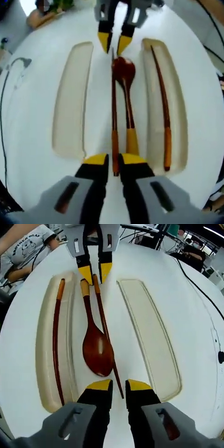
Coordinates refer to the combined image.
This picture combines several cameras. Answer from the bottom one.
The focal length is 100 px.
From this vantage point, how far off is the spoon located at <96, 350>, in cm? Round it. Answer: 12 centimetres
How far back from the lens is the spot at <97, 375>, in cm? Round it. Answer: 12 centimetres
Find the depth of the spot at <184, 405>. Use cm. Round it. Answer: 11 centimetres
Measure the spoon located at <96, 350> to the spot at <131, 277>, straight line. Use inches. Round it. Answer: 7 inches
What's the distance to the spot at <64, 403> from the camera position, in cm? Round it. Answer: 10 centimetres
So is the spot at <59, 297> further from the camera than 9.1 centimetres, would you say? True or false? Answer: true
